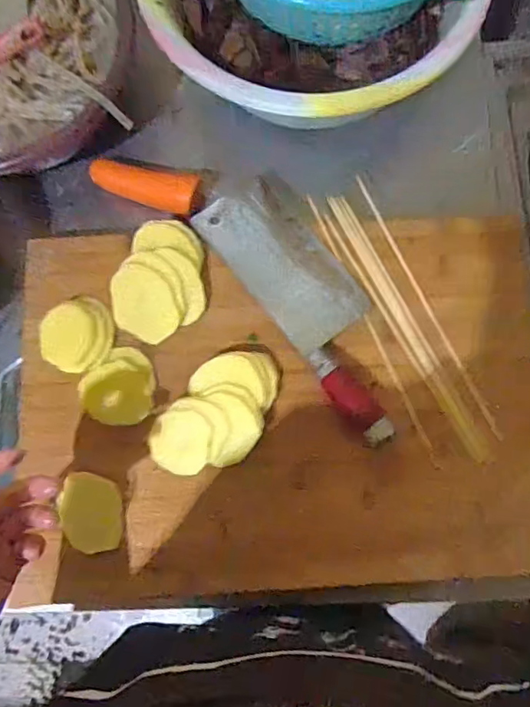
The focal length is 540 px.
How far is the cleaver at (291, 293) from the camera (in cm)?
53.8
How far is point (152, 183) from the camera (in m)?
0.568
